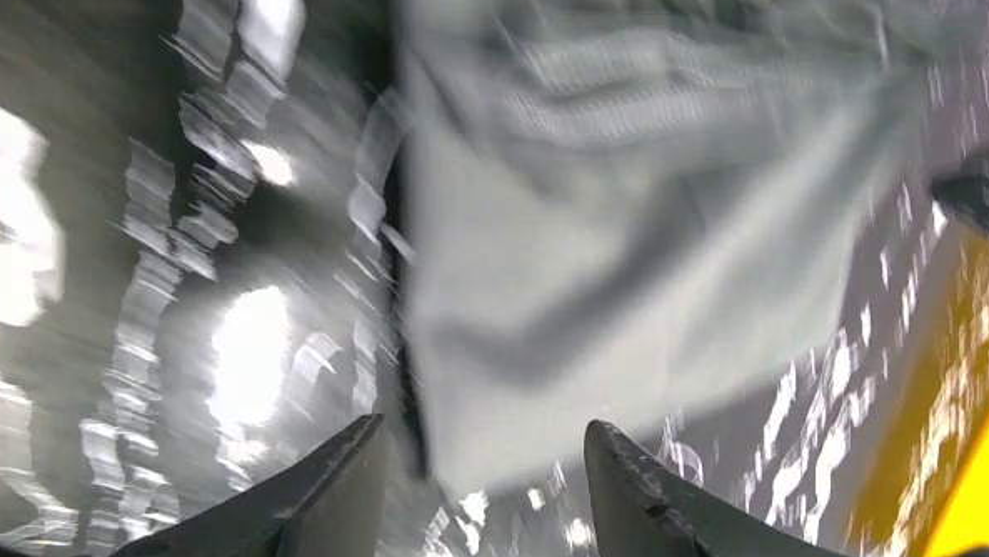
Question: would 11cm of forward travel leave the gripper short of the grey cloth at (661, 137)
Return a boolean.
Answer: true

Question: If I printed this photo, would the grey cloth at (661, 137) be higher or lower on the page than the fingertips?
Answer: higher

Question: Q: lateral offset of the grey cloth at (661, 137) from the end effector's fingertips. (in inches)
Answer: right 2.6

